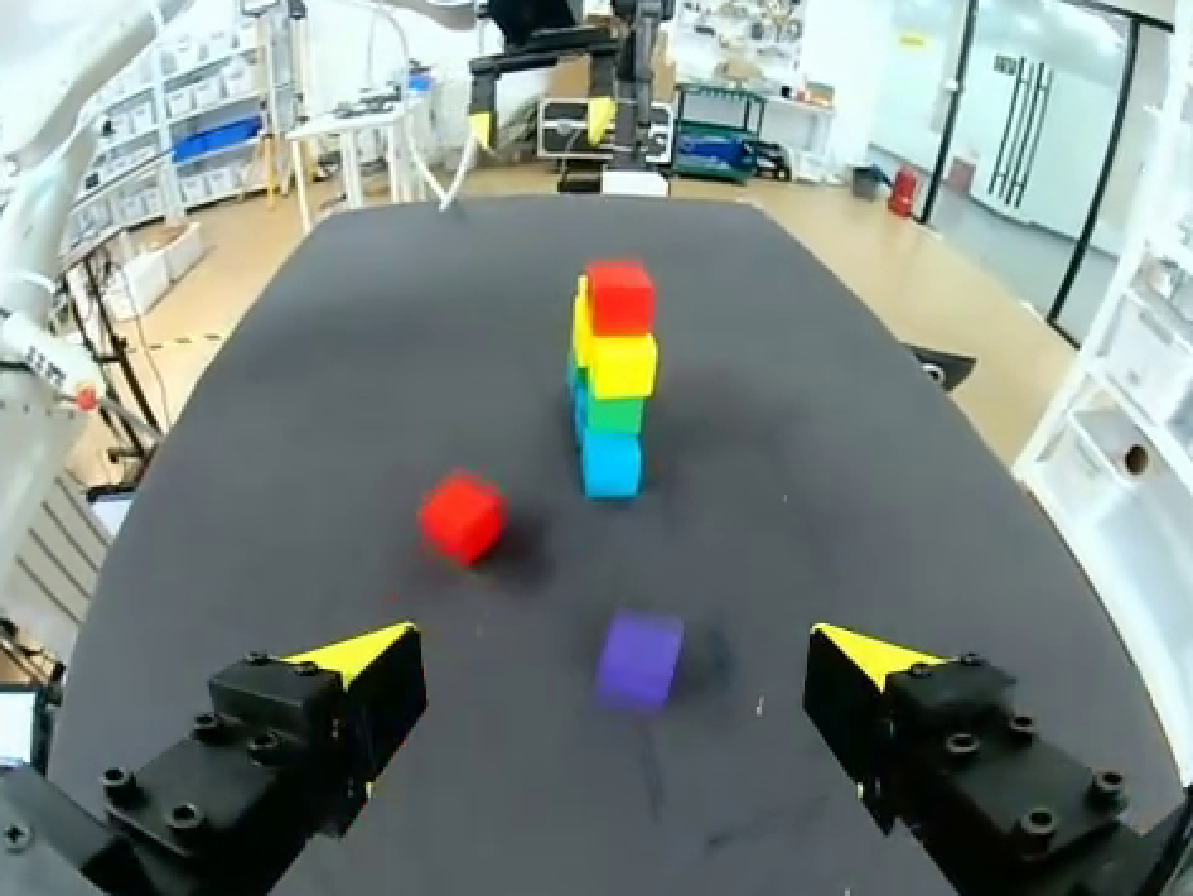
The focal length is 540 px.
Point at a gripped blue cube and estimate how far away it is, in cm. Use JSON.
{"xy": [609, 458], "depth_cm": 29.6}
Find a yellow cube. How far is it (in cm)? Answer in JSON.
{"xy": [621, 362], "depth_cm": 27.0}
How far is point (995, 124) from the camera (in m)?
2.787
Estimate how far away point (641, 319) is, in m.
0.265
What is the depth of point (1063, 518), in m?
1.174
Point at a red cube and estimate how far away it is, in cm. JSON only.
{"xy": [462, 513], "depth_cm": 25.3}
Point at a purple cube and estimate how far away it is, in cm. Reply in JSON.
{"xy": [644, 642], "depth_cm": 21.0}
